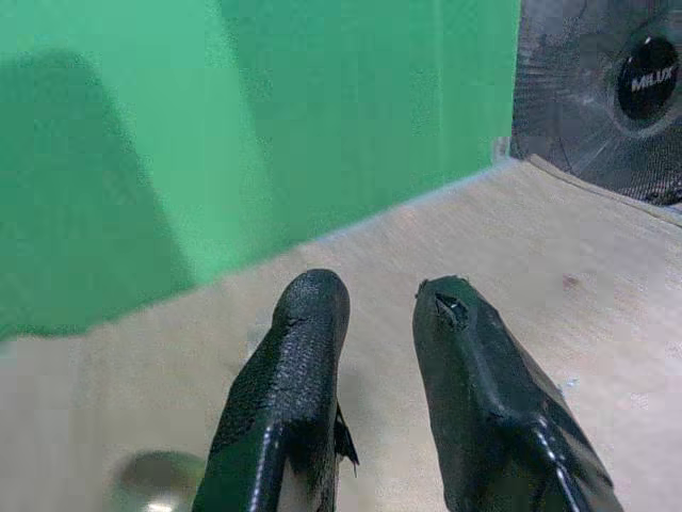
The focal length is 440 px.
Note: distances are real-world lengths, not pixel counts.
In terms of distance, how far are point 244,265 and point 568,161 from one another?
440 mm

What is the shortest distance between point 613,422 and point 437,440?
18.3 cm

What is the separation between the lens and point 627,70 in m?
0.532

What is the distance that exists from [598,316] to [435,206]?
180mm

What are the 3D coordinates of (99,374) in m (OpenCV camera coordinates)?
(-0.177, 0.083, 0.306)

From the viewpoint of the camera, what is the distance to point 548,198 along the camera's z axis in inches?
15.40

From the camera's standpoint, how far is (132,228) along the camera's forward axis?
0.330 m

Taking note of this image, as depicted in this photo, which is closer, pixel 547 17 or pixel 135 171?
pixel 135 171

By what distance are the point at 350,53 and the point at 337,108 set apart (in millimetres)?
42

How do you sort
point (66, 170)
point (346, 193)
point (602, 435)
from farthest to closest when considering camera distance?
point (346, 193) → point (66, 170) → point (602, 435)

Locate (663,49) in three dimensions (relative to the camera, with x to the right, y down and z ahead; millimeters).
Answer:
(393, -260, 535)

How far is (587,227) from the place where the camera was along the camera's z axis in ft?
1.141

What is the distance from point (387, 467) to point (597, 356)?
137mm

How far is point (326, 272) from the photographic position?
0.314 ft

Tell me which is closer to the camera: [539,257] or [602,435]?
[602,435]

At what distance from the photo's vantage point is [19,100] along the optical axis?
268mm

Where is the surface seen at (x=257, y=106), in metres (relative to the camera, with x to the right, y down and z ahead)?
(-0.069, -0.115, 0.327)

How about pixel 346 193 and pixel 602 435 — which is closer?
pixel 602 435

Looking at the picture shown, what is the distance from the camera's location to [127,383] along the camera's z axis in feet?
0.963

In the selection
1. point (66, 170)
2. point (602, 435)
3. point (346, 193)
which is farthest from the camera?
point (346, 193)

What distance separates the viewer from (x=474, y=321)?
74mm

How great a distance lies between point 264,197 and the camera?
363mm
